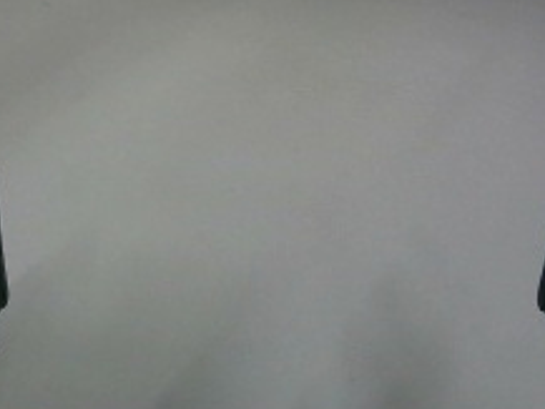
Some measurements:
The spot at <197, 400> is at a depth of 132 millimetres.
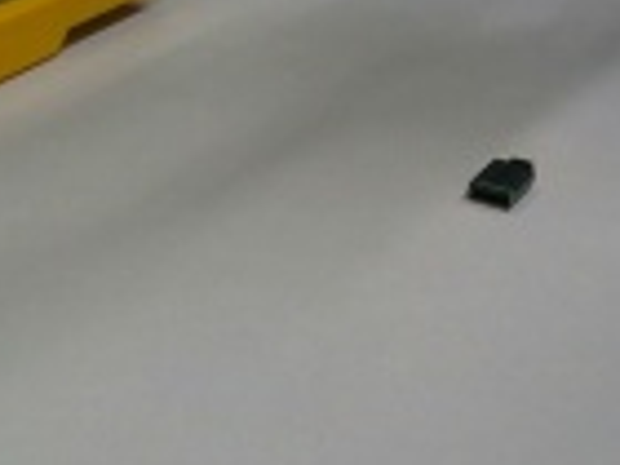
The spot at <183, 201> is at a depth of 301 millimetres.
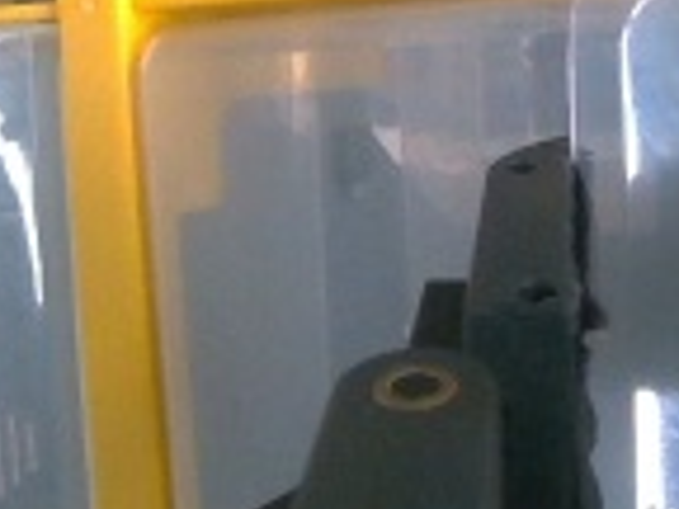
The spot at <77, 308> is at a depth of 144 millimetres.
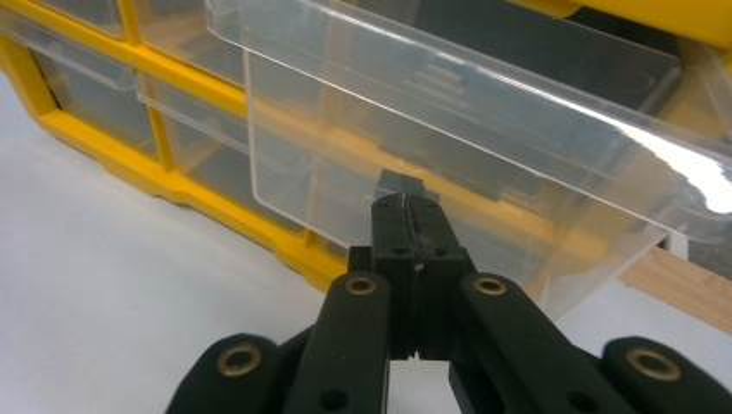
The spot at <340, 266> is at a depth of 242 millimetres.
